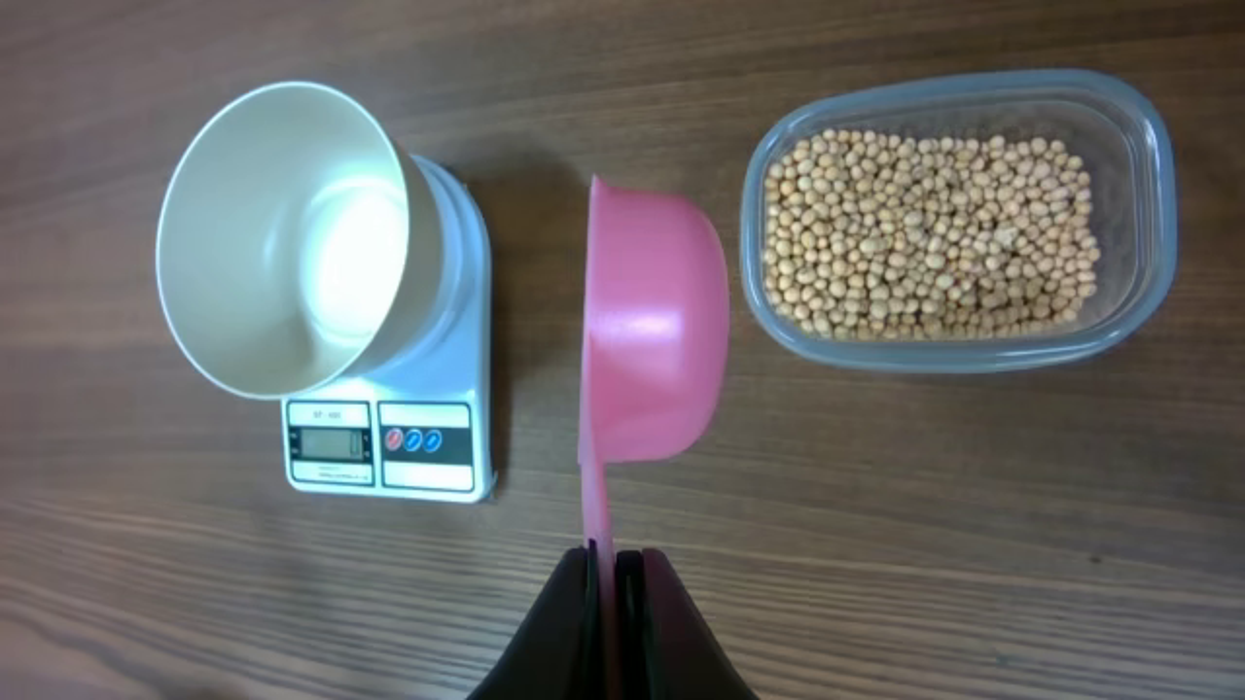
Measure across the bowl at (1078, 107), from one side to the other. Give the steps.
Real size ≈ 12.3 cm
Edge pixels: (947, 76), (969, 372)
Size in the image = √((969 − 947)² + (372 − 76)²) = 297 px
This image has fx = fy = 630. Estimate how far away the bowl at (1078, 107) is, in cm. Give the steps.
Distance from the camera = focal length × real size / size in the image = 630 × 12.3 / 297 = 26.1 cm
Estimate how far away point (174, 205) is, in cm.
35.2
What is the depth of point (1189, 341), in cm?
28.8
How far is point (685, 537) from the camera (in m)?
0.355
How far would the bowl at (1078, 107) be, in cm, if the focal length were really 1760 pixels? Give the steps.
Distance from the camera = focal length × real size / size in the image = 1760 × 12.3 / 297 = 72.9 cm
